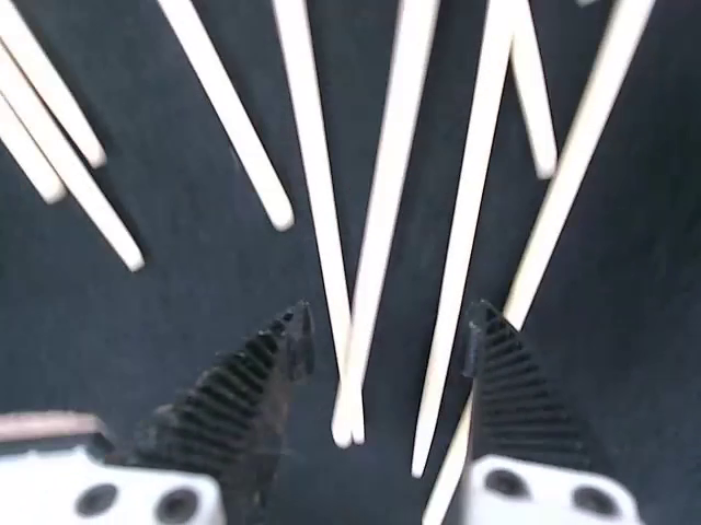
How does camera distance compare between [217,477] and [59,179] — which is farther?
[59,179]

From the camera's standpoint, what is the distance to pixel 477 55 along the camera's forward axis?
4.59 inches

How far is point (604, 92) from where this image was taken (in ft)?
0.391

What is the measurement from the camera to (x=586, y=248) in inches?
5.39

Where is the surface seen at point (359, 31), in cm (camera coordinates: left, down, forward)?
(-0.3, -5.1, 11.4)

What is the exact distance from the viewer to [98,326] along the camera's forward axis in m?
0.144

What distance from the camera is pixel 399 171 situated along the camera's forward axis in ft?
0.419

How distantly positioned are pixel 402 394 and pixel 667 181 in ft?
0.312

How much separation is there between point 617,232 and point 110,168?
134 mm

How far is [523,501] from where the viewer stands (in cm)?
7.3

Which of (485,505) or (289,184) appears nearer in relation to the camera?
(485,505)

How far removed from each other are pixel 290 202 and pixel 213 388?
0.053 meters

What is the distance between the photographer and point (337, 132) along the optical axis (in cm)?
12.3

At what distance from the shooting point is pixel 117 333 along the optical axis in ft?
0.474

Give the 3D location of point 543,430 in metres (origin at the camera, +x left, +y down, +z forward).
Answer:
(-0.035, 0.031, 0.088)

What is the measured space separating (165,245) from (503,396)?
0.092m

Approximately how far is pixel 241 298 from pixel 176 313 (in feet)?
0.063

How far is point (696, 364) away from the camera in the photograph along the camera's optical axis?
15.3cm

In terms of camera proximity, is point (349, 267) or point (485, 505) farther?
point (349, 267)

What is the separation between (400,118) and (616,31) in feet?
0.170

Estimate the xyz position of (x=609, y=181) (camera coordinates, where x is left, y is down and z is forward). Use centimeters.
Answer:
(-6.8, -1.9, 12.9)
